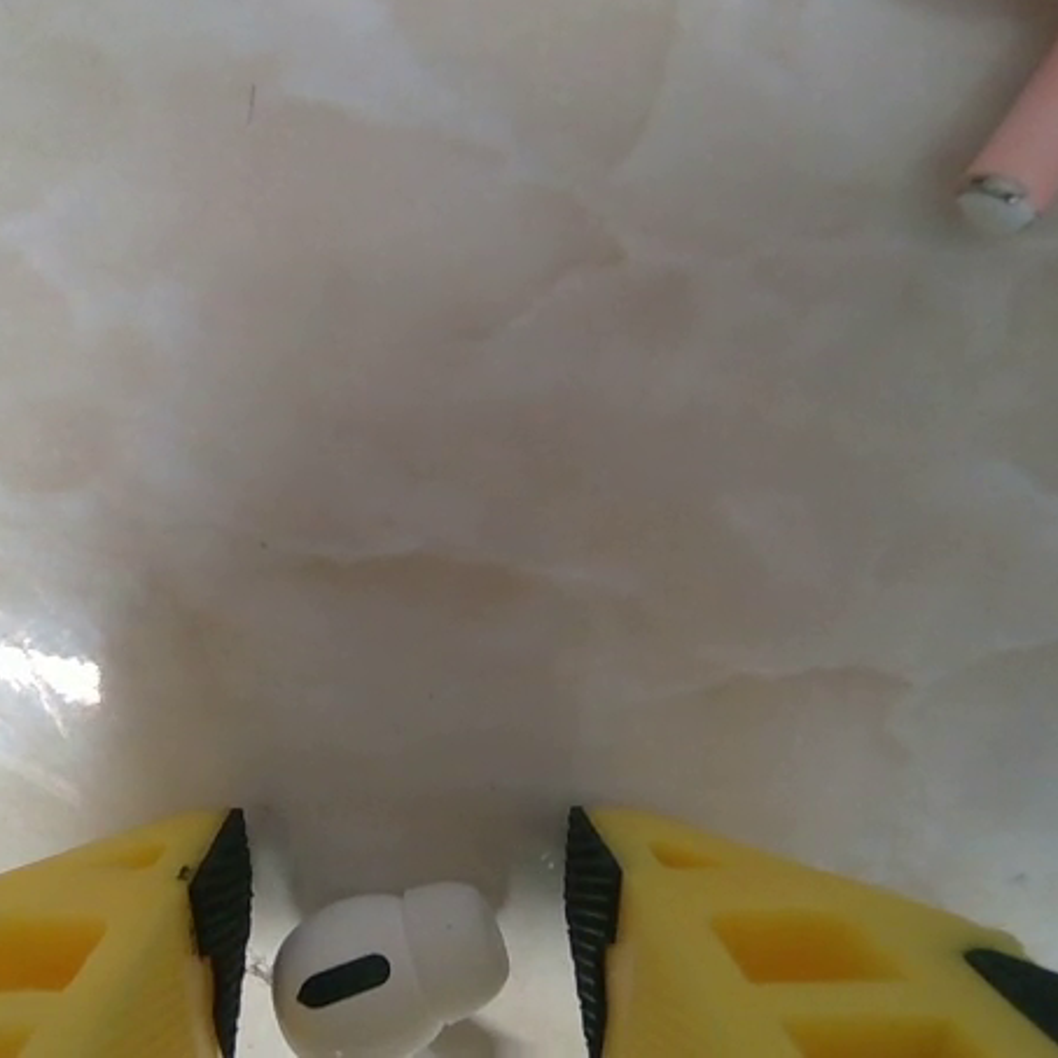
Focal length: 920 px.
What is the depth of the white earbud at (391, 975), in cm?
9.0
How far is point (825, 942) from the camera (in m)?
0.069
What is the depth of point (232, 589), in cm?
8.7
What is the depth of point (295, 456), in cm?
8.3
